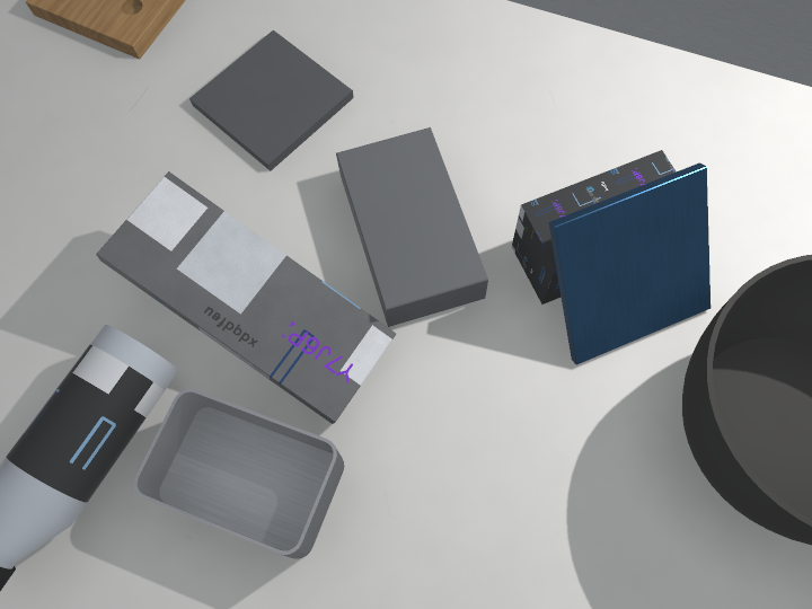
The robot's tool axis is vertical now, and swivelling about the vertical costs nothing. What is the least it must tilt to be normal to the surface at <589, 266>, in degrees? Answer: 55 deg
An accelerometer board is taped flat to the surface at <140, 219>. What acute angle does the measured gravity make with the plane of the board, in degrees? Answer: 74 deg
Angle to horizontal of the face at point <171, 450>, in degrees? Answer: 89 deg
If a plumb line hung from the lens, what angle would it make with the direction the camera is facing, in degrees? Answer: 22 deg
